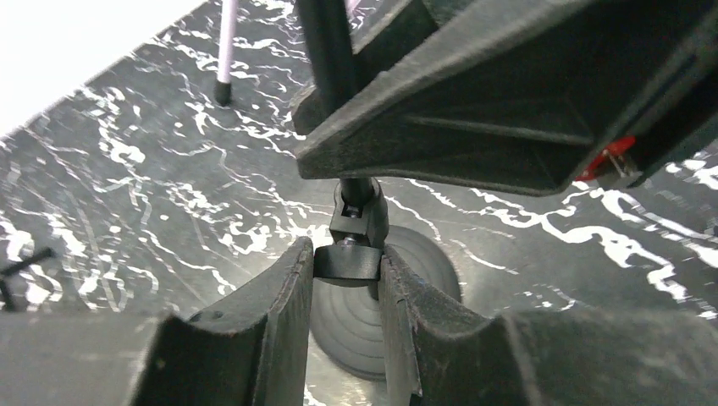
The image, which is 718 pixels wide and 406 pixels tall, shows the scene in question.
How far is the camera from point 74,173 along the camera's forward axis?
0.394 m

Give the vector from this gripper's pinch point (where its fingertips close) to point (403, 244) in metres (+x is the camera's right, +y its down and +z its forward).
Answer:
(0.042, 0.012, 0.139)

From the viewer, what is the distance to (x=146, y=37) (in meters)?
0.531

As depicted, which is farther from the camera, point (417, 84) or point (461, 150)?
point (461, 150)

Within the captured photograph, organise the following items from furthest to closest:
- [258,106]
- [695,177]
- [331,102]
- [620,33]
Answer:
[258,106] → [695,177] → [331,102] → [620,33]

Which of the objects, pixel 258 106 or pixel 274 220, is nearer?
pixel 274 220

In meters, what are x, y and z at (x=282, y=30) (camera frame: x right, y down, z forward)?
(-0.093, -0.235, 0.486)

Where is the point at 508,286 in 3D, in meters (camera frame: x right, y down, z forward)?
(0.113, 0.058, 0.263)

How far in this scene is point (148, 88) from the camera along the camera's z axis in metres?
0.460

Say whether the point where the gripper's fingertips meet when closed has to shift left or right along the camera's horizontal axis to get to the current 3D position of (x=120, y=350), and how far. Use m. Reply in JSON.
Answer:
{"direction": "left", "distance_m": 0.017}

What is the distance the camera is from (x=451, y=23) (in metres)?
0.077

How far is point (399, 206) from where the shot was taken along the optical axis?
1.022 feet

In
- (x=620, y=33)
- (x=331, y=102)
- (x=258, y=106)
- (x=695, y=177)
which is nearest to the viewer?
(x=620, y=33)

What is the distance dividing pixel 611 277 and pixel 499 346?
28.3 cm

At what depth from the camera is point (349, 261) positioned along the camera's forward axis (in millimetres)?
126

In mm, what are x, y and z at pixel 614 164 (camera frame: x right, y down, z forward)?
(72, -12, 99)

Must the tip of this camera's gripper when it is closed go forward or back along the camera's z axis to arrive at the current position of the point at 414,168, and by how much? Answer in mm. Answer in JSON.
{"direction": "back", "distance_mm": 38}

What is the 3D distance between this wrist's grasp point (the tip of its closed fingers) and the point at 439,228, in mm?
163

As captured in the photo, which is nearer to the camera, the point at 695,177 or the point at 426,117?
the point at 426,117

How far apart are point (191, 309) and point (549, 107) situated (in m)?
0.284

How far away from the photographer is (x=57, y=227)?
354 millimetres

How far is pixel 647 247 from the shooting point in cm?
26.3

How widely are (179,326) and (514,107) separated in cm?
9.0

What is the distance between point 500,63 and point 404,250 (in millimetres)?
213

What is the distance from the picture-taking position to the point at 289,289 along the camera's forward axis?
0.308ft

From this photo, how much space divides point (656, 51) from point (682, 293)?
0.255m

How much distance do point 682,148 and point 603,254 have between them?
211 millimetres
